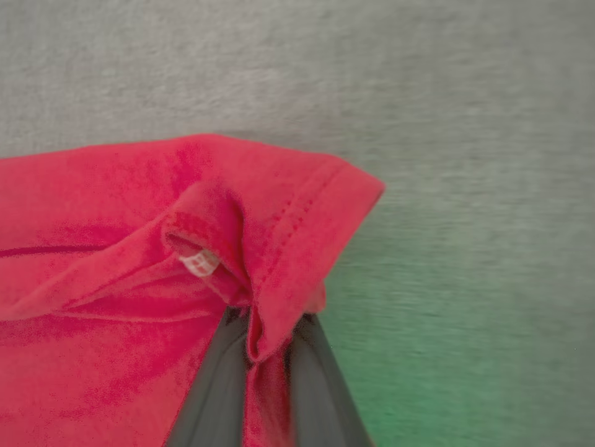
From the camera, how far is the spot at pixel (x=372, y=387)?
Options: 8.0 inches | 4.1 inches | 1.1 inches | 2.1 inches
4.1 inches
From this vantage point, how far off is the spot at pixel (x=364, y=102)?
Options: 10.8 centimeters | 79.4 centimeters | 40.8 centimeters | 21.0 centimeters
10.8 centimeters
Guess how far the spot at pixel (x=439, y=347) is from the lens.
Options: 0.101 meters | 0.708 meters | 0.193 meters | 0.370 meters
0.101 meters
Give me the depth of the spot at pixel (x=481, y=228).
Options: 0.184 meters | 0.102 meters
0.102 meters
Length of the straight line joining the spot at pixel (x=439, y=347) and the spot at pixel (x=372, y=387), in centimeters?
2.5 centimeters.
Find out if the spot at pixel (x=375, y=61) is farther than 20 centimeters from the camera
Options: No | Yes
No
